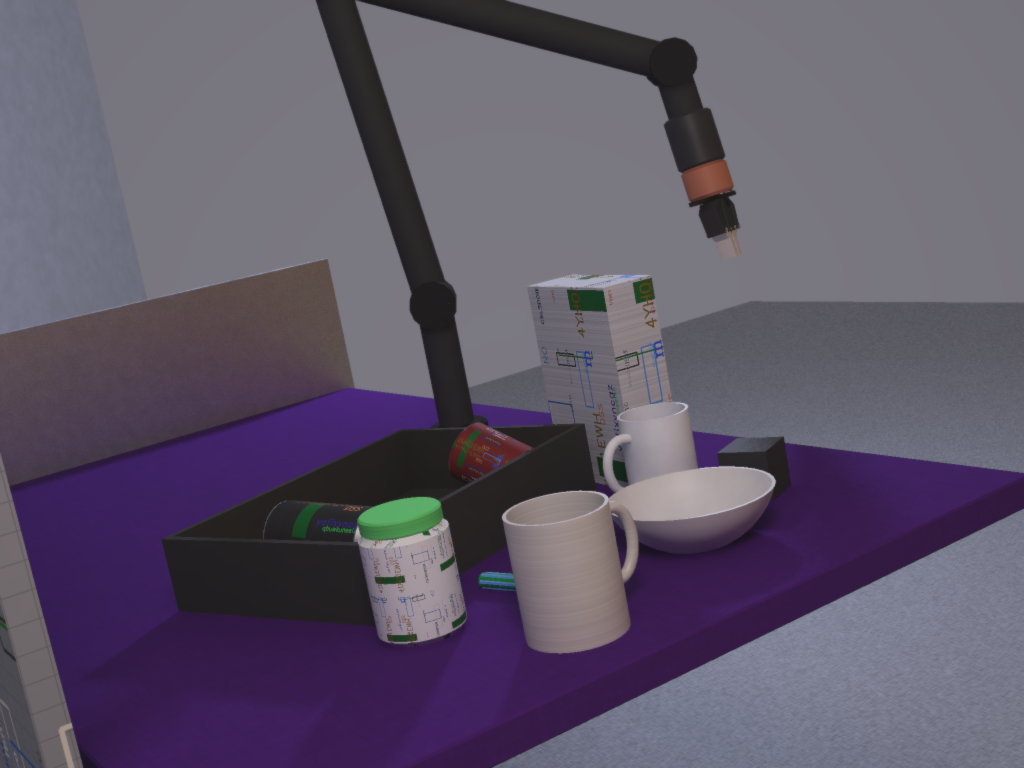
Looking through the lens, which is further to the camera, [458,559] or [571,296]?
[571,296]

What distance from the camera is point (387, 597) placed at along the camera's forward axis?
1.115 metres

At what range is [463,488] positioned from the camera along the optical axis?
130.1 cm

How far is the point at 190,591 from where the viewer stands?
132.1 centimetres

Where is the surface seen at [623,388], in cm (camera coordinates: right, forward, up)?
(11.7, 142.2, -0.5)

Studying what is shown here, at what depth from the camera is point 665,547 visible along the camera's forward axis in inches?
47.72

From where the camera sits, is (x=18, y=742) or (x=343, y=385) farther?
(x=343, y=385)

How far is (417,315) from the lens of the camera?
5.706 feet

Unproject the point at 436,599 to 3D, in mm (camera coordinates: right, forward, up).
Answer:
(-62, 1116, -177)

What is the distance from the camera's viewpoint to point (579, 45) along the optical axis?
1.722 m

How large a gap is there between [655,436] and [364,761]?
52.9 centimetres

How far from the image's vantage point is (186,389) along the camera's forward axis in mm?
2279

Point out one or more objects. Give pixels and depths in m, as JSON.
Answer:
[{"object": "jar", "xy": [411, 572], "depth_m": 1.106}]

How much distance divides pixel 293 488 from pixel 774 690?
1558 mm

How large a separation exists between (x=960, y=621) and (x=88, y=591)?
6.628 ft

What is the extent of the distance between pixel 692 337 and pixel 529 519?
5.779 meters

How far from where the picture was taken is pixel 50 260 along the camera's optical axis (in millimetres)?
5356

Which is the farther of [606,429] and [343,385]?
[343,385]
